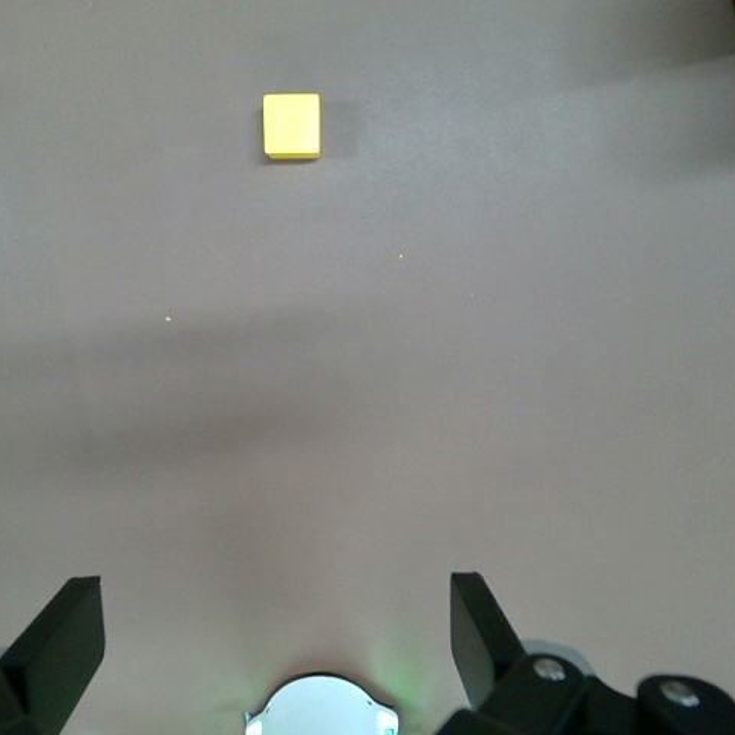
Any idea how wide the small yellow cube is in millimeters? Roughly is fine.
Something like 49mm.
